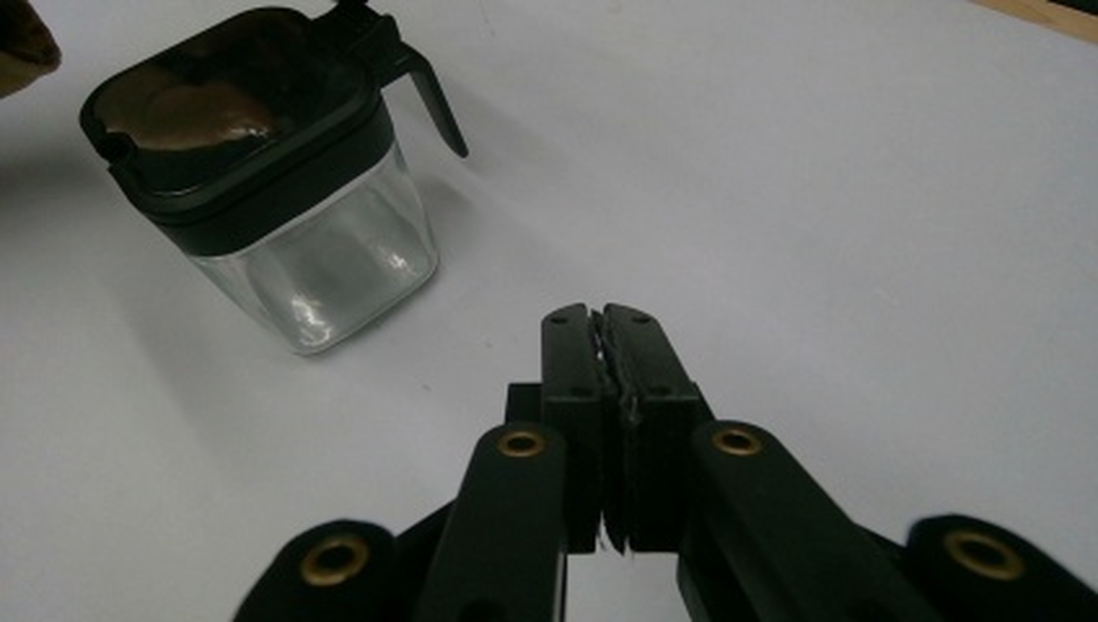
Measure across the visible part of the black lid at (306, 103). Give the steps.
Physical size ≈ 9.5 cm
Edge pixels: (120, 181), (421, 55)
Size in pixels = √((421 - 120)² + (181 - 55)²) = 326 px
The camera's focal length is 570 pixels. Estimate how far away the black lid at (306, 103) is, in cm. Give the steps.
Depth = focal length × physical size / size in pixels = 570 × 9.5 / 326 = 16.6 cm
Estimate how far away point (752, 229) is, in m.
0.229
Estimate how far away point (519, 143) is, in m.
0.265
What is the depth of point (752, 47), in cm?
29.0
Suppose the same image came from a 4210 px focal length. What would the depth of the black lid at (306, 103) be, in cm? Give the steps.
Depth = focal length × physical size / size in pixels = 4210 × 9.5 / 326 = 122.7 cm
